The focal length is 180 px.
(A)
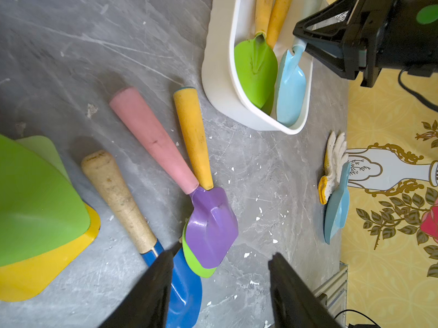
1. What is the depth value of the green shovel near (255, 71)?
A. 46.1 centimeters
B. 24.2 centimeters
B
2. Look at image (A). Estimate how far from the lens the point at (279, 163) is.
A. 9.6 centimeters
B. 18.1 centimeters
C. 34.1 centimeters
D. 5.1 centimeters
C
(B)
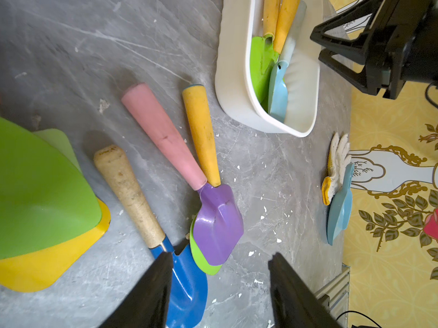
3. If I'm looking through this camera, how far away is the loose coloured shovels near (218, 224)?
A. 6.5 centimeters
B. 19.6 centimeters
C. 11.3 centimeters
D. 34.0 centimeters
B
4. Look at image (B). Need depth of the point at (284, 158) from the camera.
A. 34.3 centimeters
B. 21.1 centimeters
A
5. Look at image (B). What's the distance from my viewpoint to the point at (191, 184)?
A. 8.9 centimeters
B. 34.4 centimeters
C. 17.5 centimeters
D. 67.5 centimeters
C
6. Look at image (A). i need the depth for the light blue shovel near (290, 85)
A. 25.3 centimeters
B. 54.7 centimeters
A
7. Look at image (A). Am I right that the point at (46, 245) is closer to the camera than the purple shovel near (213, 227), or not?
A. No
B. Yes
B
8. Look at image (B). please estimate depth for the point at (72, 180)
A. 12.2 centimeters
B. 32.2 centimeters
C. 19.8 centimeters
A
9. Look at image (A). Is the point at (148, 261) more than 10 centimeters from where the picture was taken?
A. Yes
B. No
A
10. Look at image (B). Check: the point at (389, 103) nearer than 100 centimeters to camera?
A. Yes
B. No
A
